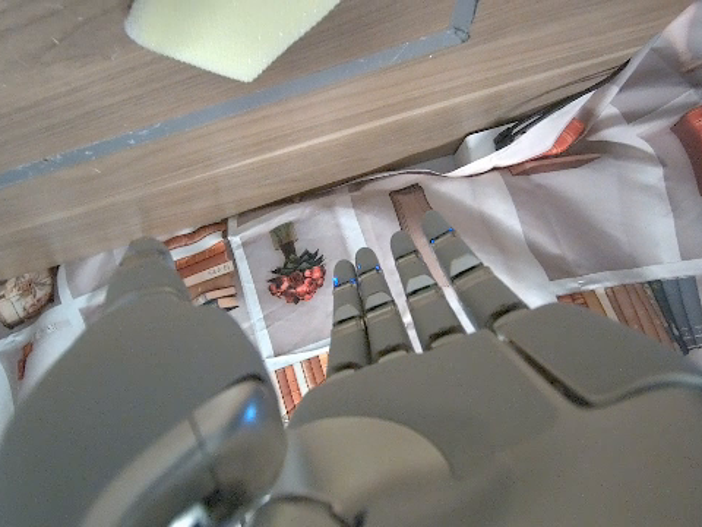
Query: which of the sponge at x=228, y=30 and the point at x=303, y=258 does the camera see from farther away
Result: the point at x=303, y=258
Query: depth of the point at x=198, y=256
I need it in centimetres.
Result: approximately 52.8 cm
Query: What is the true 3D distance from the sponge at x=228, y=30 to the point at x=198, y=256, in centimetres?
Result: approximately 41.5 cm
